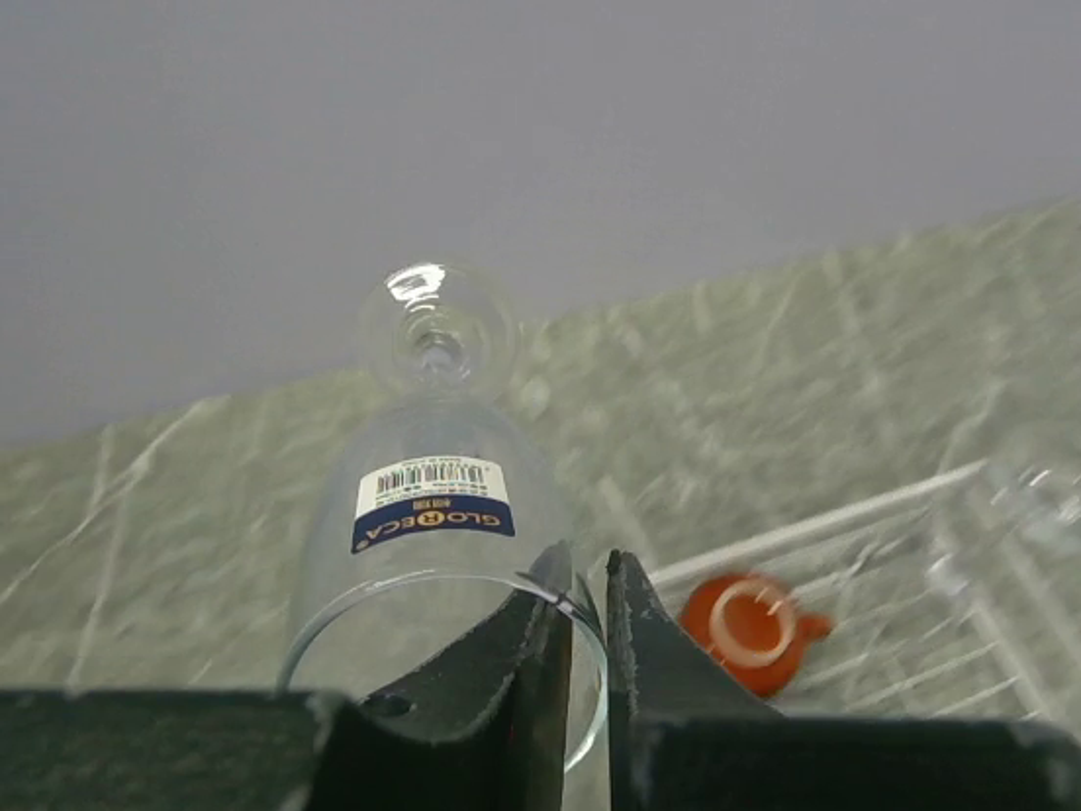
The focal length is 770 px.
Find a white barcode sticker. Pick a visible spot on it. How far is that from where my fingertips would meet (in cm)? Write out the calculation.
Where the fingertips would meet: pixel (593, 566), depth: about 14.9 cm
White barcode sticker: pixel (423, 494), depth: about 12.7 cm
Forward = object depth - fingertip depth = 12.7 - 14.9 = -2.2 cm
Right of the fingertips: about -2.7 cm
Down from the fingertips: about -1.4 cm
Total distance = sqrt(forward^2 + right^2 + down^2) = sqrt((-2.2)^2 + (-2.7)^2 + (-1.4)^2) = 3.8 cm
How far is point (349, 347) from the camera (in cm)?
62.8
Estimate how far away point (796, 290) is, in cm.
74.9
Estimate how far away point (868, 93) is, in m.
0.61
